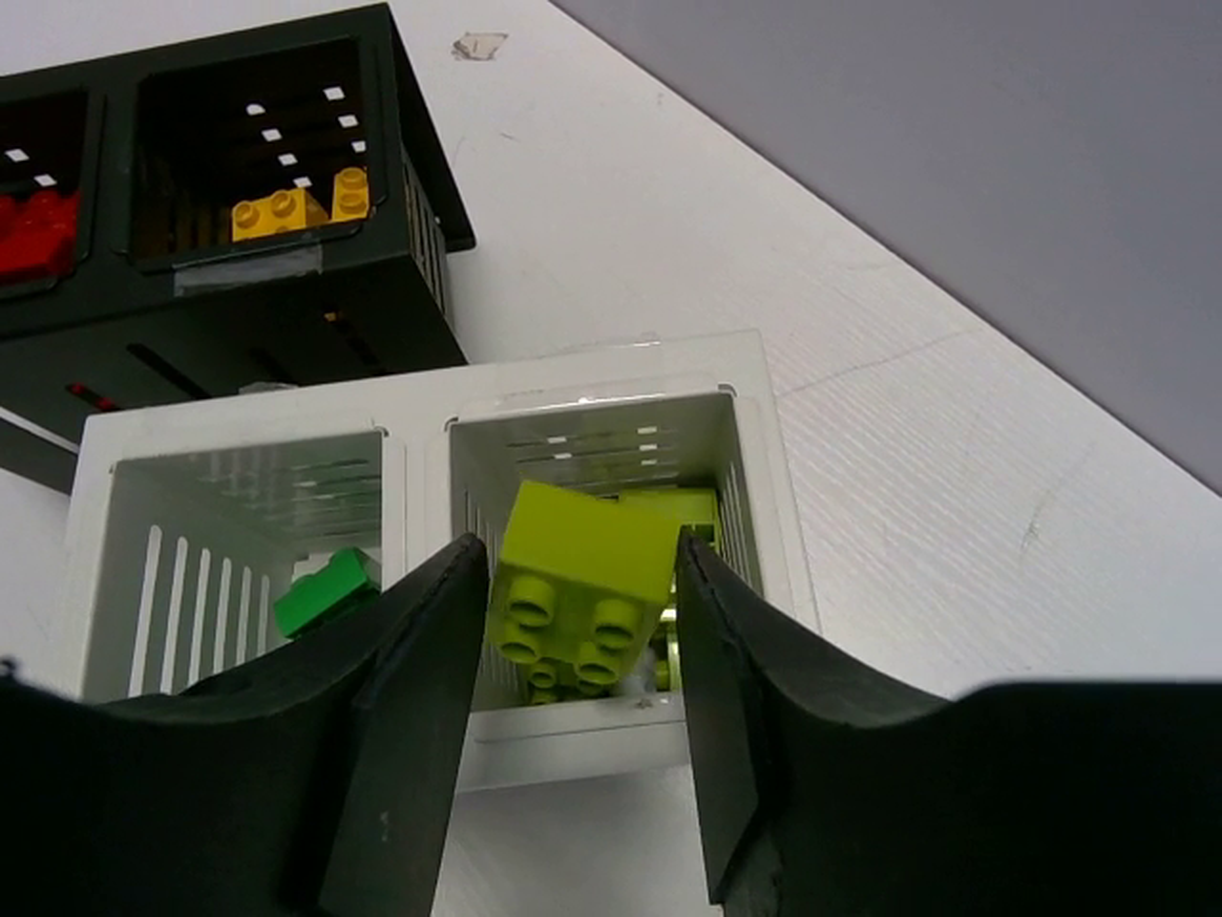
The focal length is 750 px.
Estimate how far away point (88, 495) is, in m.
0.20
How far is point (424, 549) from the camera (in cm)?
18.4
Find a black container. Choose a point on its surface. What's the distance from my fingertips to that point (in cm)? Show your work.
Where the fingertips would meet: pixel (579, 553), depth ≈ 14.9 cm
Black container: pixel (167, 314), depth ≈ 21.9 cm
Forward = object depth − fingertip depth = 21.9 − 14.9 = 7.0 cm
Right of the fingertips ≈ -12.5 cm
Down from the fingertips ≈ -6.2 cm
Distance = √(forward² + right² + down²) = √(7.0² + (-12.5)² + (-6.2)²) = 15.6 cm
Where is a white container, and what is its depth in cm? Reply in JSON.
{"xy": [205, 501], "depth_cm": 22.9}
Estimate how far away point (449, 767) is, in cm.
12.0
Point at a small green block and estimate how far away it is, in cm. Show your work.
Position in the image: (587, 562)
Opposite edges: (496, 575), (660, 613)
Span in the image = √((660 − 496)² + (613 − 575)²) = 168 px
True span ≈ 3.3 cm
Depth = focal length × true span ÷ span in the image = 750 × 3.3 ÷ 168 = 14.7 cm
